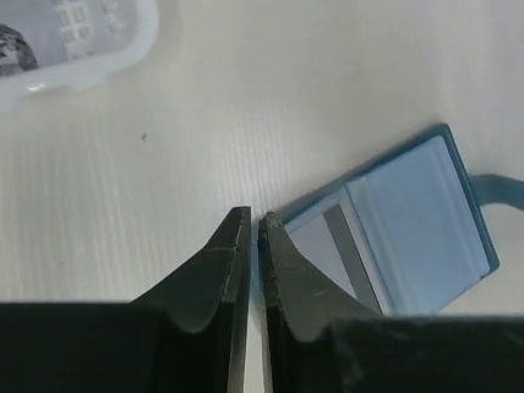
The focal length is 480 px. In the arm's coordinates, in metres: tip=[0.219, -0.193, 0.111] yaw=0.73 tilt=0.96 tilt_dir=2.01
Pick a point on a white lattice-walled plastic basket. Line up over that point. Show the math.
White lattice-walled plastic basket: at (108, 14)
Spot straight below the gripper: (181, 206)
Gap right in the image ≈ -0.037 m
Gap up in the image ≈ 0.092 m
Image right, in the arm's axes = (cos(yaw), sin(yaw)) = (cos(0.73), sin(0.73)) = (0.745, 0.667)
Image up, in the arm's axes = (-sin(yaw), cos(yaw)) = (-0.667, 0.745)
Move = gap right × image right + gap up × image up = -0.037 × (0.745, 0.667) + 0.092 × (-0.667, 0.745) = (-0.089, 0.044) m
New position = tip + move = (0.219, -0.193) + (-0.089, 0.044) = (0.130, -0.149) m
Length of the move = √((-0.089)² + 0.044²) = 0.099 m
Already lined up (within 0.02 m)? 0.099 ≥ 0.02, so no
